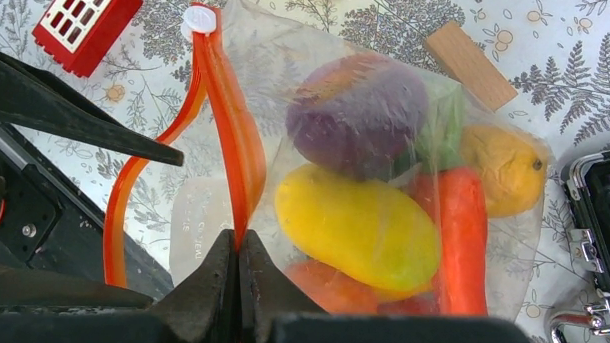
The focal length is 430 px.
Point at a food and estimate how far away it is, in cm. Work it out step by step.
Location: (353, 222)
Edge pixels: (337, 268), (380, 181)
Size in the image = sqrt((380 - 337)**2 + (268 - 181)**2) = 97 px
Physical size ~ 5.3 cm
Depth = focal length * physical size / size in the image = 430 * 5.3 / 97 = 23.5 cm
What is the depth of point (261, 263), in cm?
10.9
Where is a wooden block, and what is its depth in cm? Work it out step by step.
Location: (459, 55)
Edge pixels: (436, 31), (503, 104)
Size in the image = sqrt((503 - 436)**2 + (104 - 31)**2) = 99 px
Physical size ~ 7.4 cm
Depth = focal length * physical size / size in the image = 430 * 7.4 / 99 = 32.1 cm
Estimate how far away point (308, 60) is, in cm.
36.8
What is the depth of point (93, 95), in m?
0.442
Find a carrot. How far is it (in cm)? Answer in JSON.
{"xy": [453, 204], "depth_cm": 23.6}
